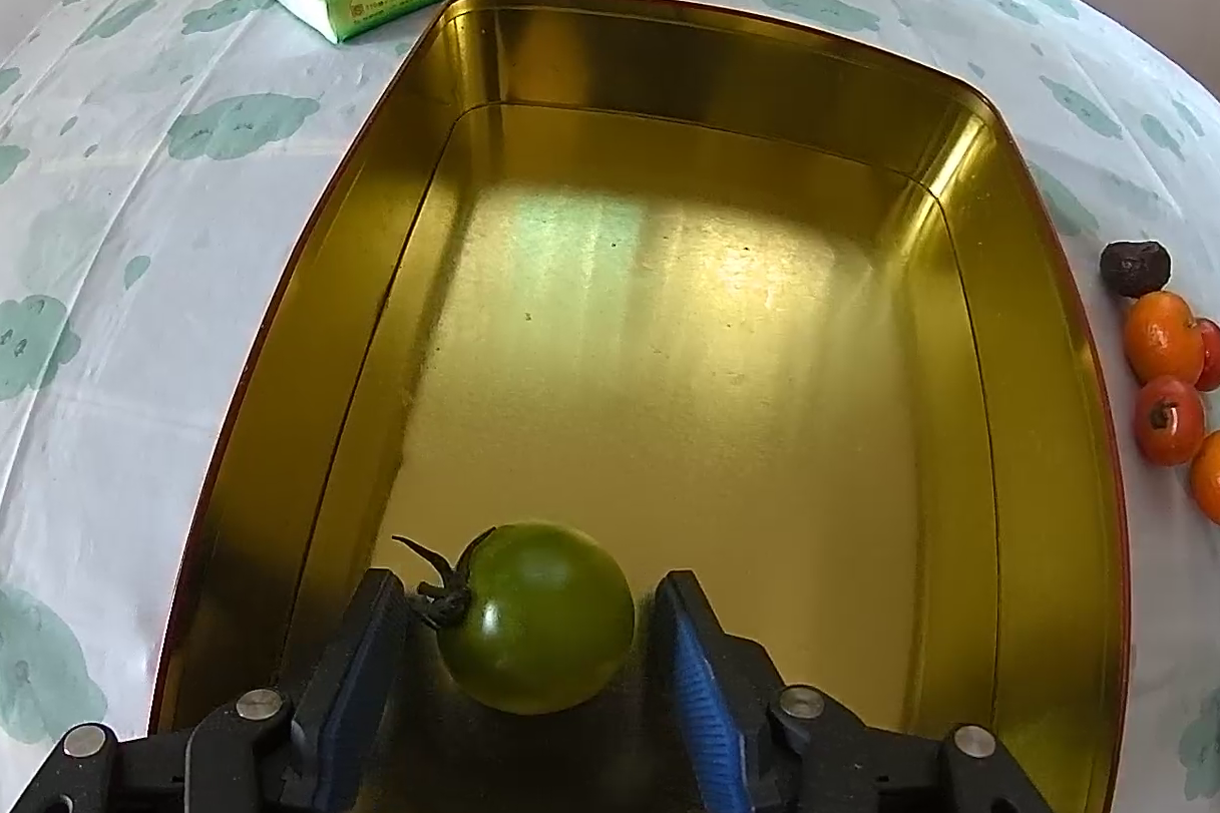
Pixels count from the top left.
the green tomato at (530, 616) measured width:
3.6cm
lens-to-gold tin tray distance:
16.2cm
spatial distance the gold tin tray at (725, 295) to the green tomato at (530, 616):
10.6cm
